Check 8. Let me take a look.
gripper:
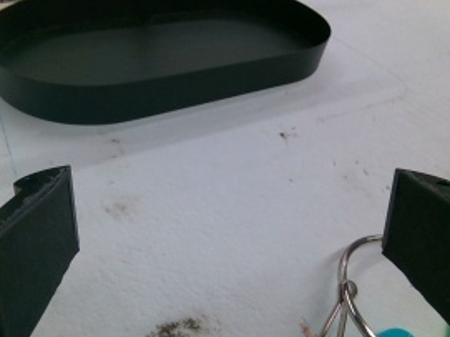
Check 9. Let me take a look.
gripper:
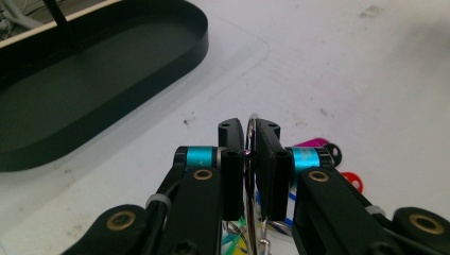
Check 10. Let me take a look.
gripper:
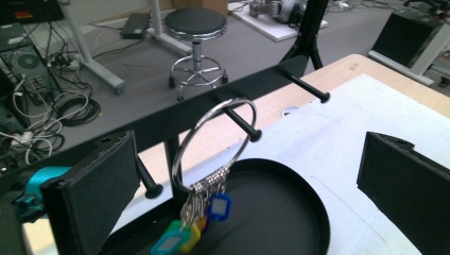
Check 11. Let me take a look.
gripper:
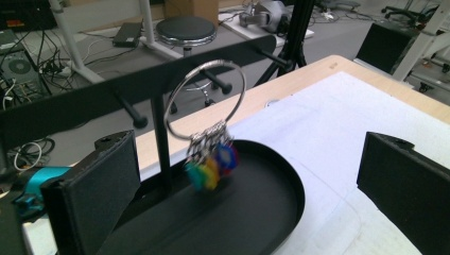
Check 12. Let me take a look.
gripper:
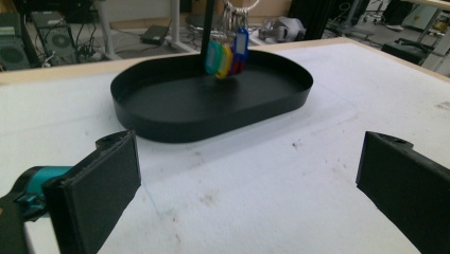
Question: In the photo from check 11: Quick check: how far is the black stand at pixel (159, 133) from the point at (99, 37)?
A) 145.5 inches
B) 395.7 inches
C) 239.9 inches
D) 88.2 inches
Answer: D)

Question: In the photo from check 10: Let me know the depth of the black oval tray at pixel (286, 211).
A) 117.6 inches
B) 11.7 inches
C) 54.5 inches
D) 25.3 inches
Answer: B)

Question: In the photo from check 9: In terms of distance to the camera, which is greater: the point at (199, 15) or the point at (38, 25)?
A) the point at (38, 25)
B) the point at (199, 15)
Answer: A)

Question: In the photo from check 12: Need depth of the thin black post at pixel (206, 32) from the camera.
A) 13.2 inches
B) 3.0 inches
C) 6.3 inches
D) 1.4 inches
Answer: A)

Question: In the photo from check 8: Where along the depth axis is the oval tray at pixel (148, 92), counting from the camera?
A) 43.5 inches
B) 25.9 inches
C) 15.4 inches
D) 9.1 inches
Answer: D)

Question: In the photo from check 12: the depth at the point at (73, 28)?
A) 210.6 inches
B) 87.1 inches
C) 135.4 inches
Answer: B)

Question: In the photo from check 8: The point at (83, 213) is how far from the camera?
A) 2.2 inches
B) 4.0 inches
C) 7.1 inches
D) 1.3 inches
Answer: C)

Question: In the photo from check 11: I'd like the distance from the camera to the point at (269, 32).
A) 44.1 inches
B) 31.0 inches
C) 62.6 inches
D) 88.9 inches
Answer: D)

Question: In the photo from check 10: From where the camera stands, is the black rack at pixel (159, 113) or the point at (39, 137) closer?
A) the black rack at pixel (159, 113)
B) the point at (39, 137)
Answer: A)

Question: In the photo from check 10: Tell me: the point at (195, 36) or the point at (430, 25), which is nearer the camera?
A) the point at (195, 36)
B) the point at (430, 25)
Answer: A)

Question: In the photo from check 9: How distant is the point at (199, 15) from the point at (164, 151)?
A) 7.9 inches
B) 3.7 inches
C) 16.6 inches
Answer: A)

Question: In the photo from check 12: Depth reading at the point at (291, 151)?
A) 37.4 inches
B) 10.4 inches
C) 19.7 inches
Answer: B)

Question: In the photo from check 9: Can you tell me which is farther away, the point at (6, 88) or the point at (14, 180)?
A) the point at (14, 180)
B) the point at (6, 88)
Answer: B)

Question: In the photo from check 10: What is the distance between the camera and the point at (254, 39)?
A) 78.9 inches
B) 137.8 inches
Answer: A)

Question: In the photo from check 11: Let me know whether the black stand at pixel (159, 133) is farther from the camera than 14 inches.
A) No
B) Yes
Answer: A)

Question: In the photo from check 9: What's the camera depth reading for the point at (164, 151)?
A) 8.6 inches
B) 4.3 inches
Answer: A)

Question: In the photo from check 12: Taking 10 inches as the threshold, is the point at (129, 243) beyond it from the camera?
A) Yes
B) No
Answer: B)

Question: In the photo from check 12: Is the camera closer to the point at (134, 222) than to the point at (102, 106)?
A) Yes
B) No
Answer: A)

